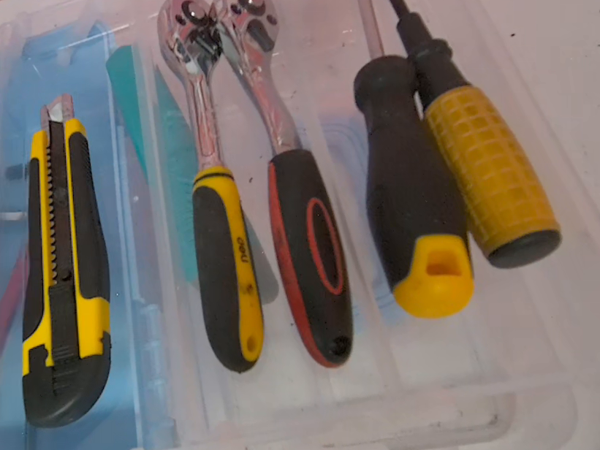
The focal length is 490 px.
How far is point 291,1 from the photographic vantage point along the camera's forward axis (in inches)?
8.87

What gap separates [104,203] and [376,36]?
0.444 ft

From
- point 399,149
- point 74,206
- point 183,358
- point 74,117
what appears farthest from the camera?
point 74,117

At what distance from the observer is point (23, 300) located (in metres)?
0.201

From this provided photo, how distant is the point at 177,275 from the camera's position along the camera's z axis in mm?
163

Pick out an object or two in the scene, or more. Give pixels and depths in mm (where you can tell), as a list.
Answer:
- yellow utility knife [66, 267]: 200 mm
- clear tray [341, 397]
- teal knife [168, 154]: 185 mm

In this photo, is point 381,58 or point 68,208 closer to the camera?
point 381,58

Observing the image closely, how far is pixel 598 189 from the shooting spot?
12.16 inches

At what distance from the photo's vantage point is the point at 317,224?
0.168m

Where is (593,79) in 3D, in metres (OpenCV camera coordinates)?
(0.155, -0.075, 0.338)

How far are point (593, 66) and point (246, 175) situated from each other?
24.7cm

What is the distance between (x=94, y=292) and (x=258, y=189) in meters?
0.081

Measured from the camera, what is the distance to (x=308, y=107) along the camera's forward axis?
0.610ft

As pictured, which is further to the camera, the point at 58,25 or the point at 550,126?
the point at 550,126

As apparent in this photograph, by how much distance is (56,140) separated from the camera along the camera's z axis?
0.235 m

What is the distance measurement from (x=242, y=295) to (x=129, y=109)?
133 millimetres

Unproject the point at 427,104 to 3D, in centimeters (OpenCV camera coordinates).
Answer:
(4.0, -3.9, 19.2)

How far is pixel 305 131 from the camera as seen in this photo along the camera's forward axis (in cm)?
18.5
